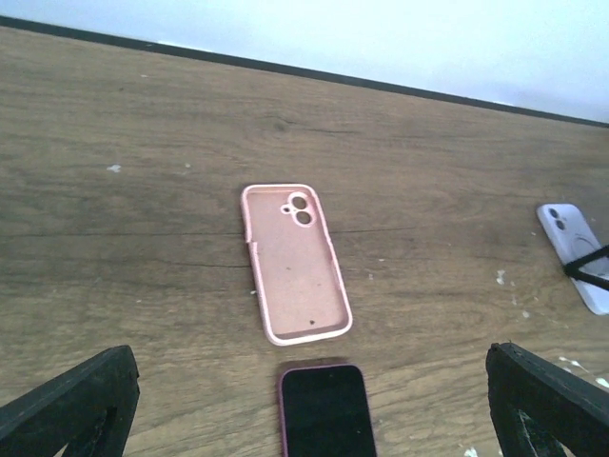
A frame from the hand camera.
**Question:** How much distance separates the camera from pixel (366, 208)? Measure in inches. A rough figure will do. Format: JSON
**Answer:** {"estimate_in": 16}

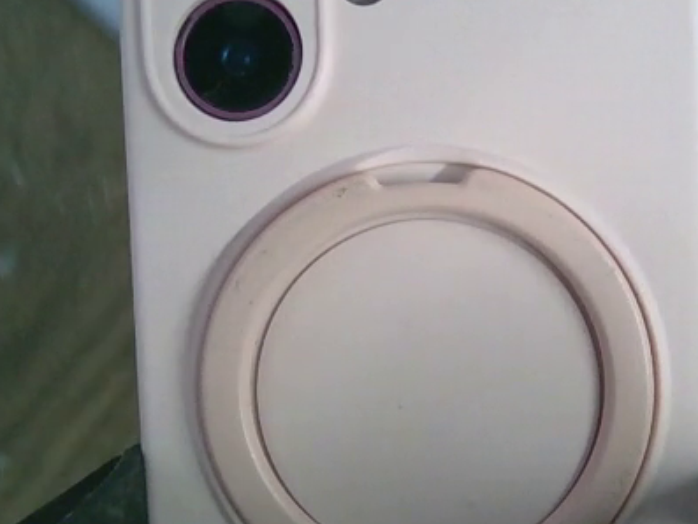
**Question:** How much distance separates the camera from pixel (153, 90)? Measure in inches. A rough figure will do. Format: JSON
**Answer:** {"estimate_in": 3}

